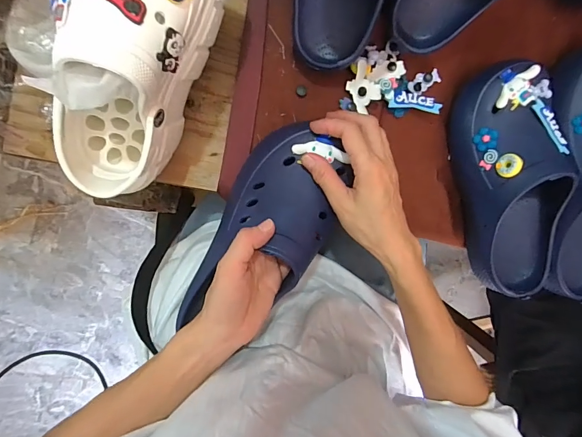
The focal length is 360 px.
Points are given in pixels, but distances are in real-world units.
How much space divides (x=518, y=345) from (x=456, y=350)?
0.816ft

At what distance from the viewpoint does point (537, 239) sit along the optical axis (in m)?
0.406

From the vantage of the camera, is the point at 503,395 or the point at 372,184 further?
the point at 503,395

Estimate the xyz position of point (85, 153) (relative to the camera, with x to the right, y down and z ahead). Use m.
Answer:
(-0.181, -0.057, 0.343)

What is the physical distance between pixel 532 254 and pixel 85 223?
108.4cm

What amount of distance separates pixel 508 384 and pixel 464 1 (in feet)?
1.750

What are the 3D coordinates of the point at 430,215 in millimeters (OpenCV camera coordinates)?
(171, -3, 428)

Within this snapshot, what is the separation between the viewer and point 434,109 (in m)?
0.401

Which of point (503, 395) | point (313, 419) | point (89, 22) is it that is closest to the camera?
point (89, 22)

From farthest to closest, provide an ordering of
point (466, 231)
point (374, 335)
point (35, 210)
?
point (35, 210), point (374, 335), point (466, 231)

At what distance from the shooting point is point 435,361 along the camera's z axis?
35.5cm

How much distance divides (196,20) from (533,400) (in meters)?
0.623

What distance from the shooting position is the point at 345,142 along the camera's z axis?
32.5 cm

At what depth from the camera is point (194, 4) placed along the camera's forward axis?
0.275m

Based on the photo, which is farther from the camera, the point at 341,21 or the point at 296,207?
the point at 341,21

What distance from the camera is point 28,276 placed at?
108.0 cm

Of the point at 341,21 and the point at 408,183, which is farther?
the point at 408,183

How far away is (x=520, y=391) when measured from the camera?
0.506 m

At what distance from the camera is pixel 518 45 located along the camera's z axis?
42.6 cm

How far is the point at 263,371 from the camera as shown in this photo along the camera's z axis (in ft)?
1.143

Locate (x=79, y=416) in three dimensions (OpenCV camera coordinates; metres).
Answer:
(-0.182, 0.173, 0.337)

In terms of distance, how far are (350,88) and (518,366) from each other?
47.0cm

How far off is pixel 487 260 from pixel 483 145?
13.2cm
